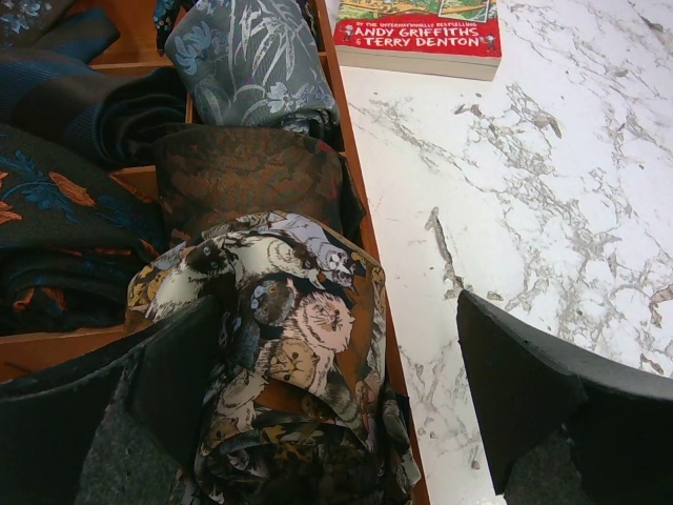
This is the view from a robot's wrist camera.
how much left or right till im lined up with the wooden tray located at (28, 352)
[A] 0.132 m left
[B] 0.132 m right
A
Please tell me the depth of the wooden tray as seen from the camera.
[A] 0.174 m
[B] 0.255 m
A
Fingertips to the orange flower located at (74, 192), what's the distance?
[A] 0.059 m
[B] 0.030 m
[C] 0.117 m
C
